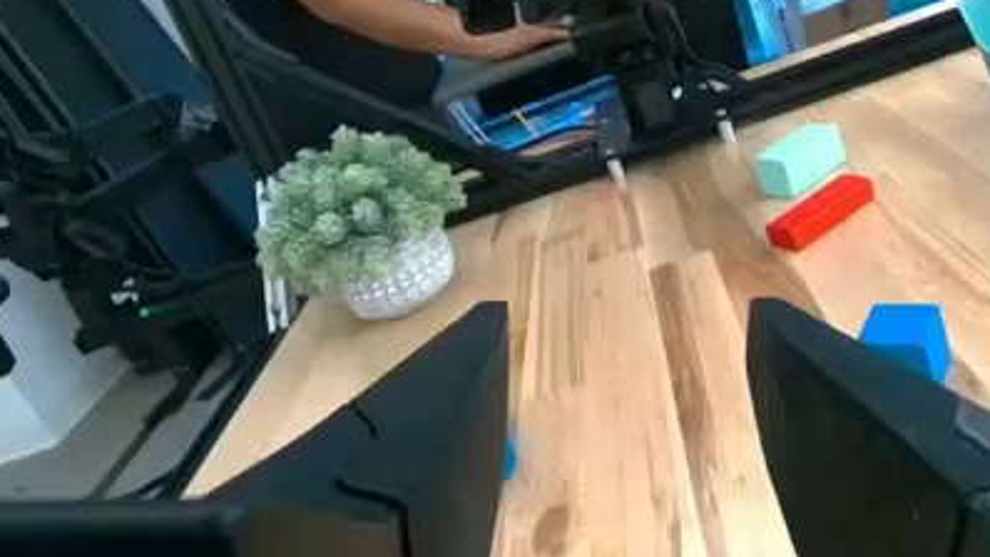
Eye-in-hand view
Which is nearer the fingertip pads, the red bar at (841, 195) or the blue block at (904, 329)? Answer: blue block
